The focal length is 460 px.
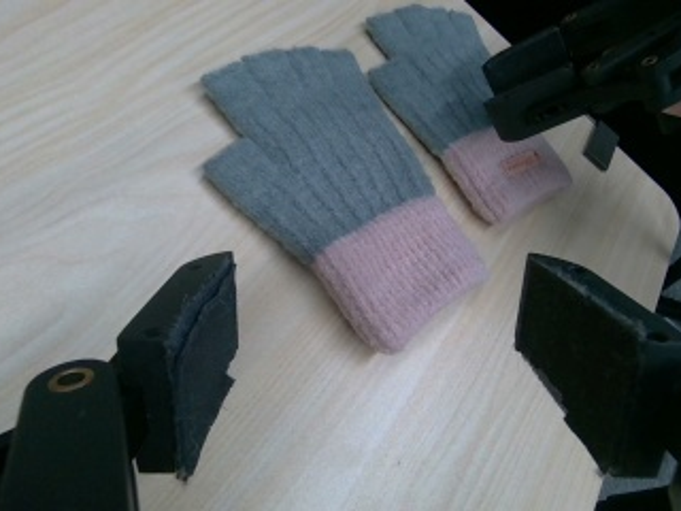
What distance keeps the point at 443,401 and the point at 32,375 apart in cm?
16.1

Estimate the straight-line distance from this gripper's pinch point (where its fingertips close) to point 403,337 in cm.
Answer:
8.2

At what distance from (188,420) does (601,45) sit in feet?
0.853

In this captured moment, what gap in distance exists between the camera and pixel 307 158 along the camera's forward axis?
0.716ft

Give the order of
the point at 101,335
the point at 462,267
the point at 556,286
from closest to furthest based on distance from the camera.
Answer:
the point at 556,286
the point at 101,335
the point at 462,267

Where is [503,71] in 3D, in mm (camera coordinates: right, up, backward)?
(88, 100, -250)

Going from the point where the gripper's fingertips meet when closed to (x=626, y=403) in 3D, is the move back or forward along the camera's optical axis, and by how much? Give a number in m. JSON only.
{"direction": "back", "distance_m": 0.043}

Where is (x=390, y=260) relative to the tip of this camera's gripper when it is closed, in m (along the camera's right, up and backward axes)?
(0.013, 0.005, -0.093)

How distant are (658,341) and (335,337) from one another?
143 millimetres

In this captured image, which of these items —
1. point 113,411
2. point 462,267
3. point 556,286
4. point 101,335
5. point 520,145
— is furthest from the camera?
point 520,145

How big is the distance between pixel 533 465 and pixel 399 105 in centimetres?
19.5

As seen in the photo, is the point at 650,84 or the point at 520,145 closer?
the point at 650,84

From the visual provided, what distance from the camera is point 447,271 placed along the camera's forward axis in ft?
0.696

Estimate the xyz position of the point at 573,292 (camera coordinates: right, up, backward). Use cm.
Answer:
(4.2, -0.7, -8.3)

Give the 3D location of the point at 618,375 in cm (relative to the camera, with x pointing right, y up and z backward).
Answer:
(4.4, -1.9, -7.2)

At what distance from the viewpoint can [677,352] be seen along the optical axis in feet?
0.218

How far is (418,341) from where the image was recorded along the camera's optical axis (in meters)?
0.215

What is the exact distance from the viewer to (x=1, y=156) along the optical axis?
0.579 feet

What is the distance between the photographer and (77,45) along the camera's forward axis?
0.680ft

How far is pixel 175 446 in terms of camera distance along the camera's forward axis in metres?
0.074

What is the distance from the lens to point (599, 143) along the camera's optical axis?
0.332 meters

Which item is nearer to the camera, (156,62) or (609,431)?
(609,431)

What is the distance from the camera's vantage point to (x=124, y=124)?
20.1cm

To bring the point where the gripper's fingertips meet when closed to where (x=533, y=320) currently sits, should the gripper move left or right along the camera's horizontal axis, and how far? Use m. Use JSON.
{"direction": "right", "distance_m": 0.031}

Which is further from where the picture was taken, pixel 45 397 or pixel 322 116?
pixel 322 116

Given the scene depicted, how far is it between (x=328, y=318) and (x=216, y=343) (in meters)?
0.114

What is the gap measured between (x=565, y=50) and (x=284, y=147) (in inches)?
5.99
